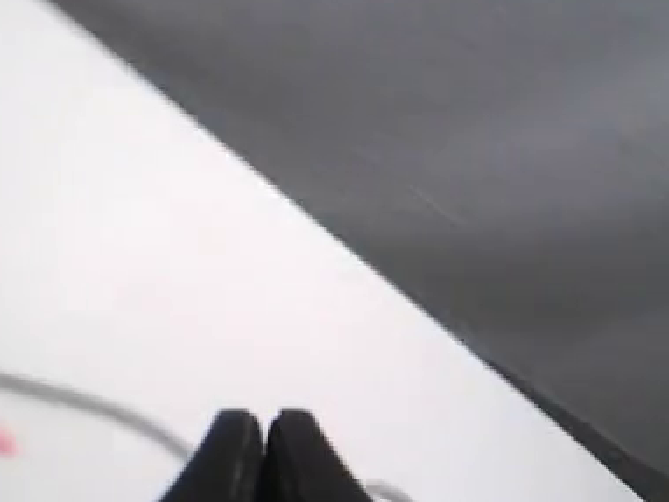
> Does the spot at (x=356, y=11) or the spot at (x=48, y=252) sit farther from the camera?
The spot at (x=356, y=11)
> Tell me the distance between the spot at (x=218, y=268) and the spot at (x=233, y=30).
71.3 cm
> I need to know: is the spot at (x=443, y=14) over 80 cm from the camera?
Yes
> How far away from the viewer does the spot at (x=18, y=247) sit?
52.7 cm
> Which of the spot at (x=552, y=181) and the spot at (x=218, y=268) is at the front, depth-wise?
The spot at (x=218, y=268)
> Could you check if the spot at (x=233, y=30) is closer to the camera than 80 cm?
No
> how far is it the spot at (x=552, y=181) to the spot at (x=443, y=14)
27.3 cm
